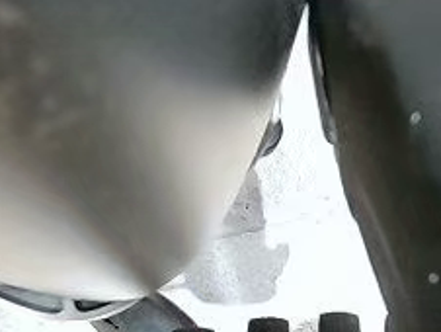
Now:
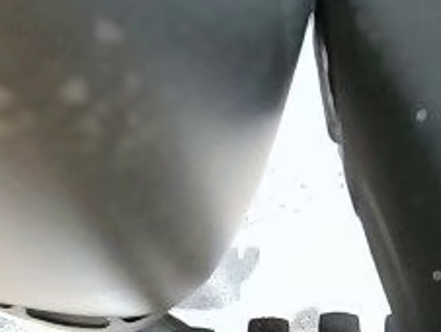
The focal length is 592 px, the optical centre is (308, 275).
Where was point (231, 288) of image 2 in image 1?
[235, 287]
